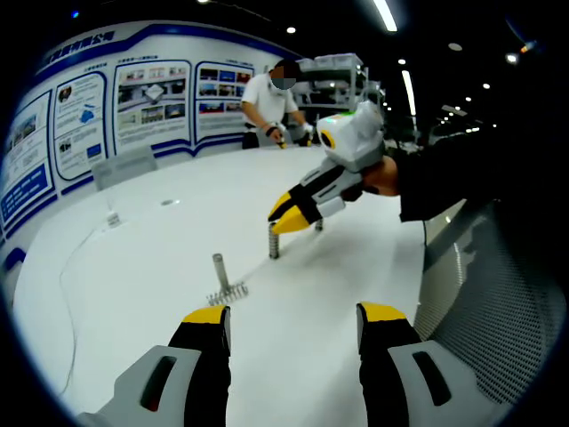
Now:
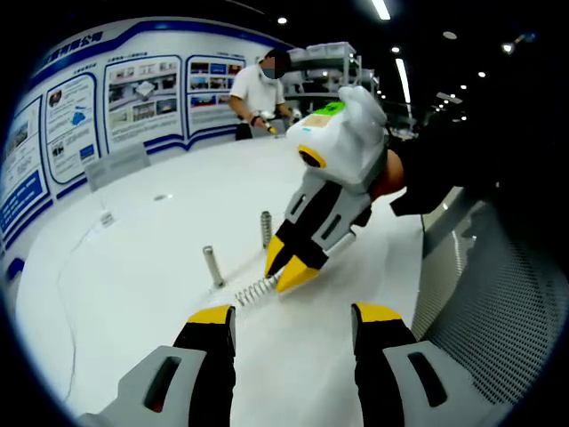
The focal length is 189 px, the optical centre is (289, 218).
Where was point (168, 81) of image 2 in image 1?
[177, 86]
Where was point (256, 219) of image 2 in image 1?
[263, 229]
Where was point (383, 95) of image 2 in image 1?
[389, 107]
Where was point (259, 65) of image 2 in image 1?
[268, 74]
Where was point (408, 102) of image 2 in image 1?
[413, 115]
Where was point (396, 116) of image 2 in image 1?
[402, 128]
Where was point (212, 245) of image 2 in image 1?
[221, 253]
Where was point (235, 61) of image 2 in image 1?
[243, 69]
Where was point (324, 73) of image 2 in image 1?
[332, 84]
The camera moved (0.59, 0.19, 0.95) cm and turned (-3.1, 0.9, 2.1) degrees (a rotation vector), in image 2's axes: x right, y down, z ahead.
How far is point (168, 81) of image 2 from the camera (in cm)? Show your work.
In image 1: (177, 86)
Lens distortion: too large to triangulate
Estimated depth ≈ 138.9 cm
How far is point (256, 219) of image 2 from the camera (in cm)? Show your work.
In image 1: (263, 229)
Lens distortion: small
Corrected for the turn = (263, 229) rotated by (3.1, -0.9, -2.1) degrees = (260, 220)
Parallax in x = 260 - 256 = 4 px, too small to triangulate
Estimated depth ≈ 34.7 cm
